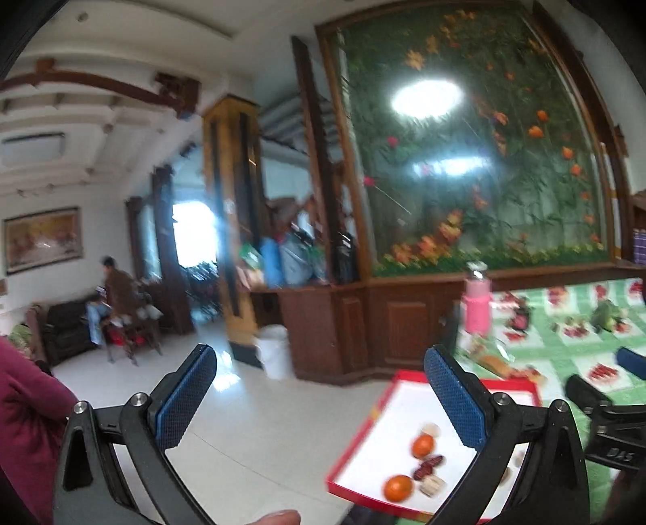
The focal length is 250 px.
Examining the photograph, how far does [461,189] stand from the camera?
123.8cm

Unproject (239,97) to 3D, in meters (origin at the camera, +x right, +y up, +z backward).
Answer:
(-0.801, 1.735, -1.914)

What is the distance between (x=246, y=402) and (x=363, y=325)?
0.99 m

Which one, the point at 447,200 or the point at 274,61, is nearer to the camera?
the point at 447,200

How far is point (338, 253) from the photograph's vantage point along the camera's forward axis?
1.58m

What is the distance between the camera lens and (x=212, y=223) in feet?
6.91

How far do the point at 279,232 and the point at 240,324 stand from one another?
90.8 centimetres

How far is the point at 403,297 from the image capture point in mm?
1468

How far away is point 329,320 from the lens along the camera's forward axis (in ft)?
5.14

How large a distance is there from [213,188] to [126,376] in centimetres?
216.1

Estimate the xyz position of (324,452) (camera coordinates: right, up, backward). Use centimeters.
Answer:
(1.6, -90.7, -102.1)

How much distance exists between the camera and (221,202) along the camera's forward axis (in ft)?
6.55

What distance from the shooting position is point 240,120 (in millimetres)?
1944

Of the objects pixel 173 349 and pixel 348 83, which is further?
pixel 173 349

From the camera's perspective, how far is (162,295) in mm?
3156

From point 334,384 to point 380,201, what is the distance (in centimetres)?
128.4

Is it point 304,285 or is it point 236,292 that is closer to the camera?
point 304,285
